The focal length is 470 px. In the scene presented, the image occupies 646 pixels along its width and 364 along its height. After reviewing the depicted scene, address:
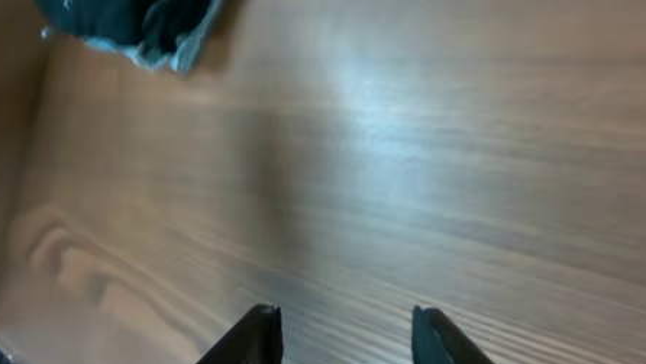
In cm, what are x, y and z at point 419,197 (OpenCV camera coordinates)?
(7.5, 1.2, 36.1)

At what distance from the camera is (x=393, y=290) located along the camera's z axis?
36.5 cm

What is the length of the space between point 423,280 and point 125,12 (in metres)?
0.402

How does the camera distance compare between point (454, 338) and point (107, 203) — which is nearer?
point (454, 338)

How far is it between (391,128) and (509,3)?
0.129 metres

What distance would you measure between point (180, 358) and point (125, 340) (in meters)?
0.105

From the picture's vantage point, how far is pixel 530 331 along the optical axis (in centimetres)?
30.1

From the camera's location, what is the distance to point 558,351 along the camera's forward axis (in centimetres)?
29.0

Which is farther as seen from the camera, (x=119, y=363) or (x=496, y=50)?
(x=119, y=363)

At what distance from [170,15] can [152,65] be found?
68mm

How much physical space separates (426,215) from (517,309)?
0.091 metres

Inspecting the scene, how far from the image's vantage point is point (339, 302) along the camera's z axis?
39.4 cm

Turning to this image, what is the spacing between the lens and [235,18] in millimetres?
525

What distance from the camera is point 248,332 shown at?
0.081m

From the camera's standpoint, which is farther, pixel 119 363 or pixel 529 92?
pixel 119 363

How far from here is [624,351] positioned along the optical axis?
0.269 meters

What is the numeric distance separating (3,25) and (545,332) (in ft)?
2.918

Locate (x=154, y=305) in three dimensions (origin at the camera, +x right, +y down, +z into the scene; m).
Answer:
(-0.189, 0.138, 0.546)

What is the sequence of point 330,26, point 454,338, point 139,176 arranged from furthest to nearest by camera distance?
point 139,176 > point 330,26 > point 454,338

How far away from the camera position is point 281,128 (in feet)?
1.508

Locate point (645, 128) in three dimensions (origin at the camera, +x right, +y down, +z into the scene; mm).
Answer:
(197, -32, 273)

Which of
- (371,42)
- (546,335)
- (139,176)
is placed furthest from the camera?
(139,176)

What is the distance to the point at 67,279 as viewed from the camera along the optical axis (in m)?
0.677
